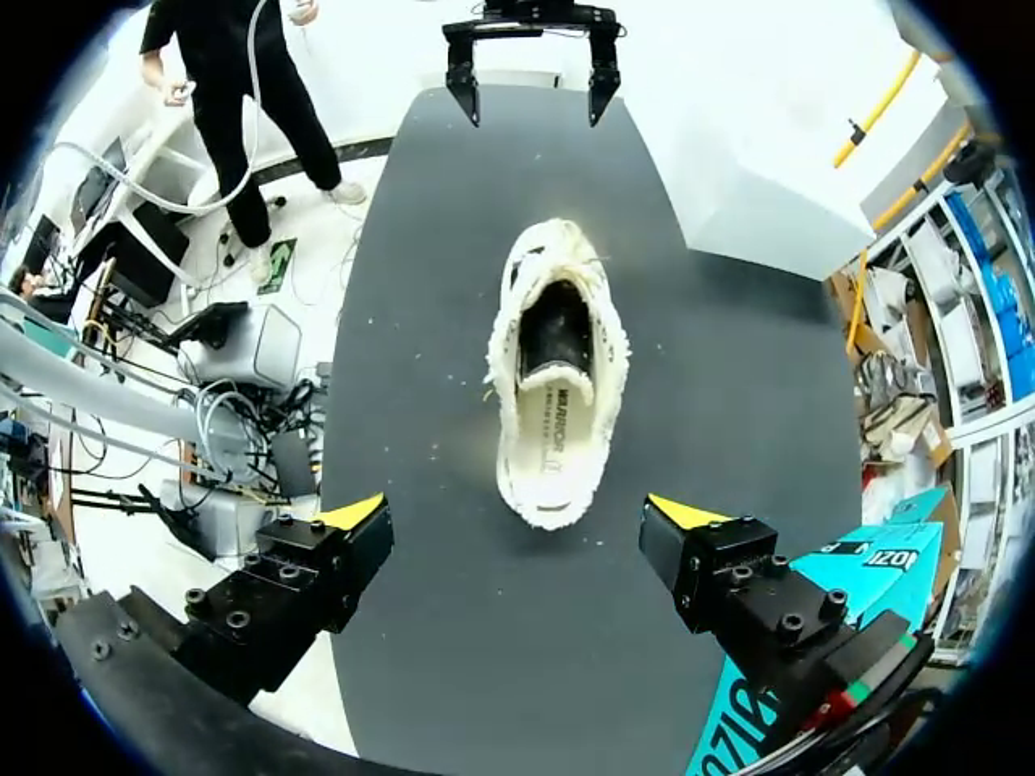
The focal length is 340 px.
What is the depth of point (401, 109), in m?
1.166
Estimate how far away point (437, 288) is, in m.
0.319
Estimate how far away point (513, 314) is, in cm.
20.6
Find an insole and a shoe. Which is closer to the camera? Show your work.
Insole: at (552, 456), depth ≈ 25.7 cm
Shoe: at (558, 343), depth ≈ 23.2 cm
Depths: 23.2 < 25.7
Answer: shoe
